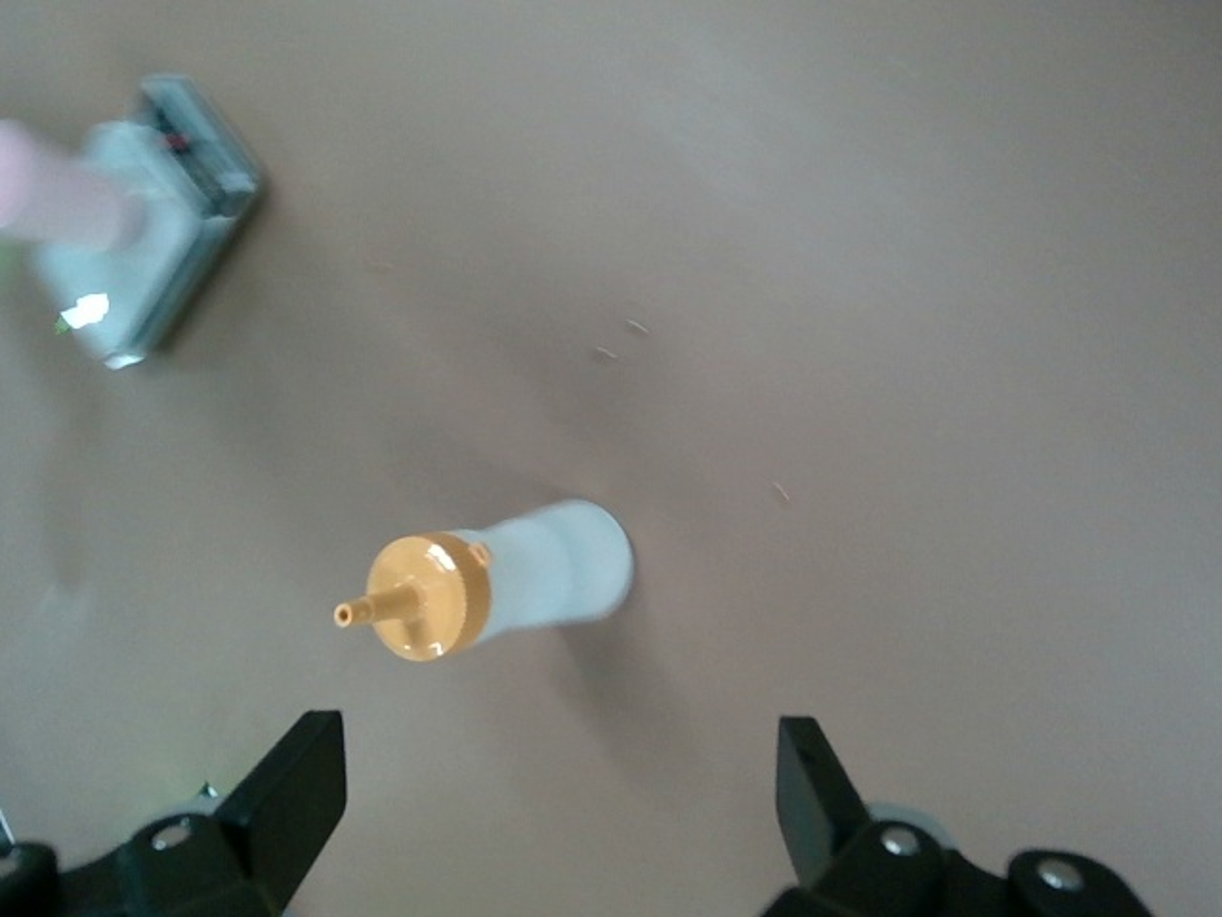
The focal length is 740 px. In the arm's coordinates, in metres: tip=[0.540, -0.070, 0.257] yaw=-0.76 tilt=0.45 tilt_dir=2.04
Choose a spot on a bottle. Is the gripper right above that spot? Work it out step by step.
Bottle: at (447, 591)
Spot straight below the gripper: (789, 582)
Offset right in the picture ≈ -0.108 m
Offset up in the picture ≈ 0.012 m
Picture right, in the arm's axes = (cos(yaw), sin(yaw)) = (cos(-0.76), sin(-0.76)) = (0.725, -0.689)
Picture up, in the arm's axes = (-sin(yaw), cos(yaw)) = (0.689, 0.725)
Move = offset right × picture right + offset up × picture up = -0.108 × (0.725, -0.689) + 0.012 × (0.689, 0.725) = (-0.070, 0.083) m
Goal = tip + move = (0.540, -0.070) + (-0.070, 0.083) = (0.470, 0.013) m
Distance to move = √((-0.070)² + 0.083²) = 0.109 m
Lined up (within 0.02 m)? 0.109 ≥ 0.02, so no
